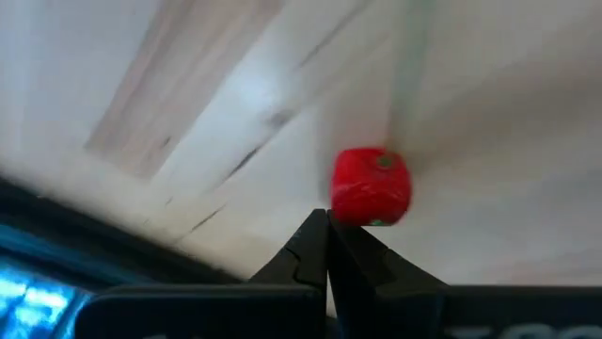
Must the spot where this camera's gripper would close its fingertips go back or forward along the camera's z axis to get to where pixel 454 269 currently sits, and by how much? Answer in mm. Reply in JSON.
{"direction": "forward", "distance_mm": 26}

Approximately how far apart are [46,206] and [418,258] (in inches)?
6.56

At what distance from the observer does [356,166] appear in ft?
0.277

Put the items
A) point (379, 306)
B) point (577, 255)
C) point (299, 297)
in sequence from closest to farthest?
point (299, 297) < point (379, 306) < point (577, 255)

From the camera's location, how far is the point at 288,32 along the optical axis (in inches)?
2.56

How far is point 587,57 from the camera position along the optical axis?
0.061 metres

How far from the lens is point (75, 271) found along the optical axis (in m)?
0.168

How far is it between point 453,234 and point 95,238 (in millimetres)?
157

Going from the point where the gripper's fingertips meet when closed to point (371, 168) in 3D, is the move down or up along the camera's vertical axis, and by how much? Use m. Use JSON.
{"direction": "up", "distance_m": 0.020}

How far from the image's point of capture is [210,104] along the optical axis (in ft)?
0.272

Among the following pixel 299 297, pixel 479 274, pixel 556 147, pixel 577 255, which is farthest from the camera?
pixel 479 274

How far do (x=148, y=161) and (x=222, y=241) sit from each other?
0.057 m

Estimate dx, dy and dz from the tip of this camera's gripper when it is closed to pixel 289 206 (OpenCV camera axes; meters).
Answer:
(-0.015, -0.006, 0.006)

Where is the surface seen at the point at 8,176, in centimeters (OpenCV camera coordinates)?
(-12.5, 0.2, 12.8)

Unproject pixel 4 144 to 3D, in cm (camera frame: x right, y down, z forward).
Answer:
(-11.0, -1.0, 11.1)

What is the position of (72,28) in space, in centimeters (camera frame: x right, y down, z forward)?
(-5.5, -3.4, 7.1)

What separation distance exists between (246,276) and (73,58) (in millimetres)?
137

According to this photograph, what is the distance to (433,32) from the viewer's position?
0.061m

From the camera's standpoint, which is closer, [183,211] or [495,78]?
[495,78]

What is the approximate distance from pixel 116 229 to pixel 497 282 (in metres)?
0.183

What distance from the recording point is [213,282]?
16.9 centimetres

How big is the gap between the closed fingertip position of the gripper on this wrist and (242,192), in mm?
35

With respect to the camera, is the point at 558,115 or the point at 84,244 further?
the point at 84,244

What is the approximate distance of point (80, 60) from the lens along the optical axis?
78mm

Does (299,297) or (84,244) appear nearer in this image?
(299,297)

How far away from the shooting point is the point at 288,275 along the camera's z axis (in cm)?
6.1
